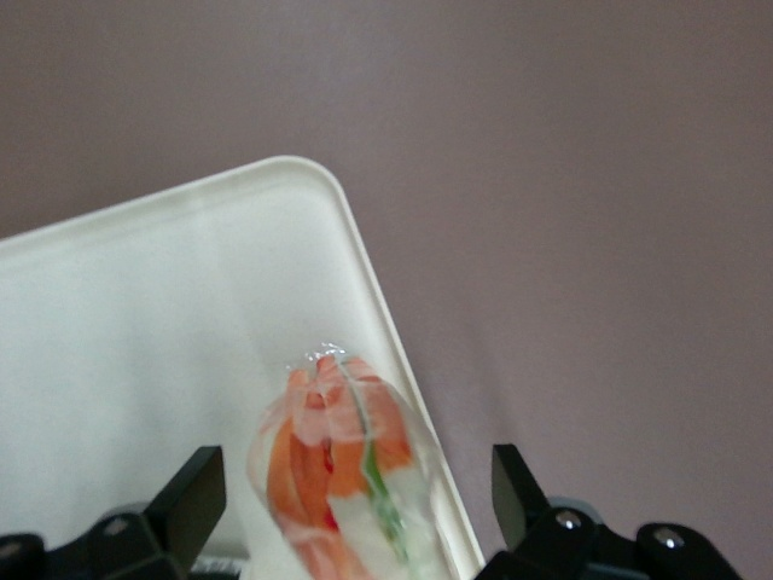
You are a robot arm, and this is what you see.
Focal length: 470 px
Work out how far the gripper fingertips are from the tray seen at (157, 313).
around 156 millimeters
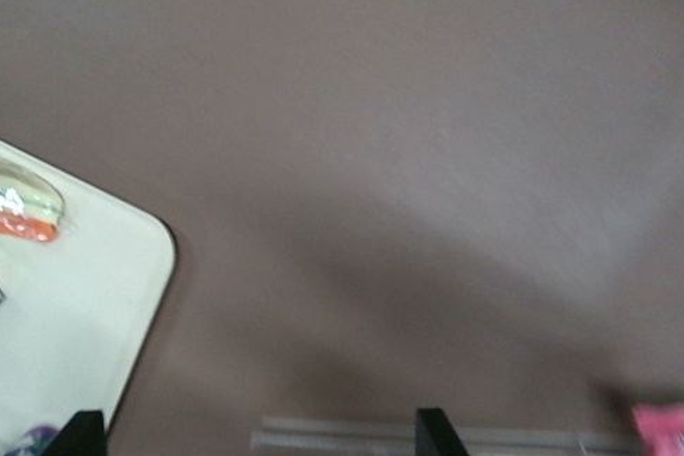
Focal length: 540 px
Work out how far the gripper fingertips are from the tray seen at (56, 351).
around 371 millimeters
